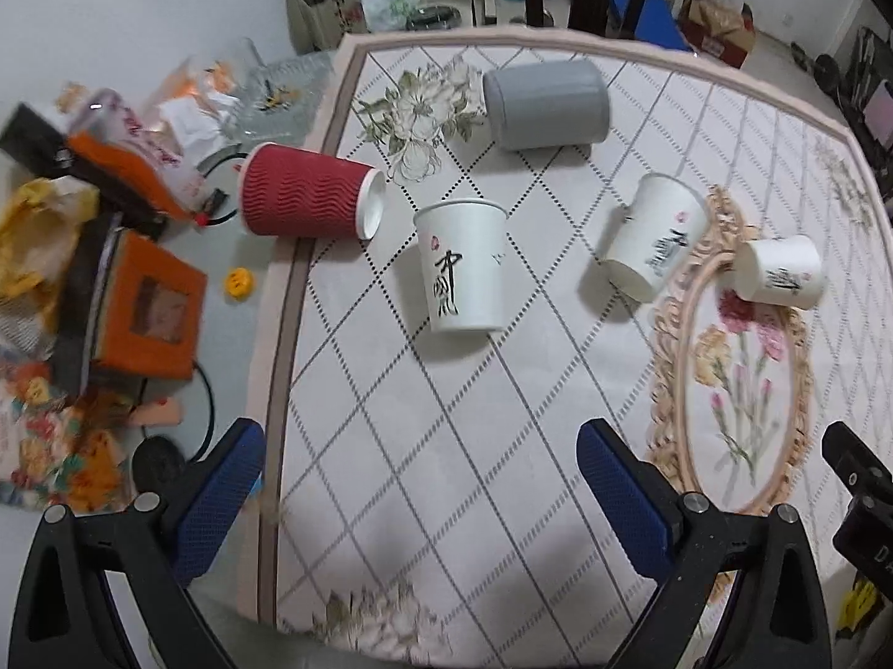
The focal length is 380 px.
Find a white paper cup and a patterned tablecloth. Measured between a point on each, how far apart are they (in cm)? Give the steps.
White paper cup: at (463, 267), depth ≈ 25.6 cm
Patterned tablecloth: at (477, 447), depth ≈ 27.8 cm
Offset across the image ≈ 13.5 cm
Depth offset = 27.8 − 25.6 = 2.2 cm
Straight-line distance = √(offset across the image² + depth offset²) = √(13.5² + 2.2²) = 13.7 cm
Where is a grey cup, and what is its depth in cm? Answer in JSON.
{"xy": [546, 102], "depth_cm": 27.2}
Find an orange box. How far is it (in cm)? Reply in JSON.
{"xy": [140, 308], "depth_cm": 26.9}
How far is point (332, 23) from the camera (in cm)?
69.6
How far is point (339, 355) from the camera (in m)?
0.315
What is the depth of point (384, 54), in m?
0.414
